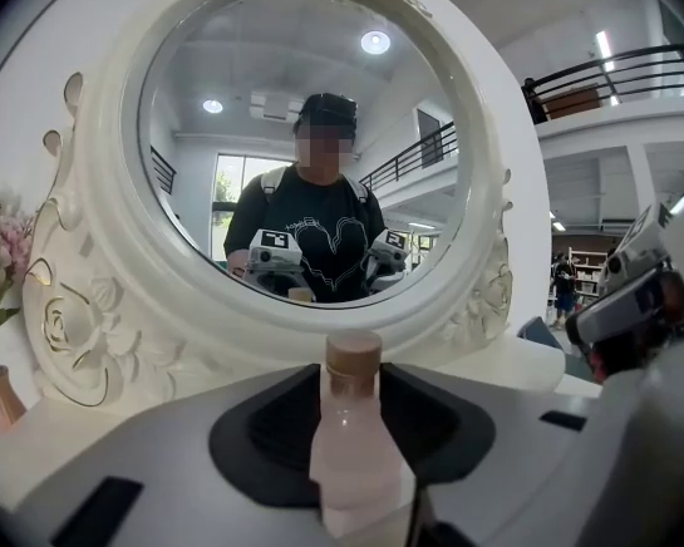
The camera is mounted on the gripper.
The distance between the lens and the surface at (193, 207) is 426cm.
The surface at (424, 123) is at a depth of 341cm.
The surface at (424, 123) and the surface at (266, 124) are 411cm apart.
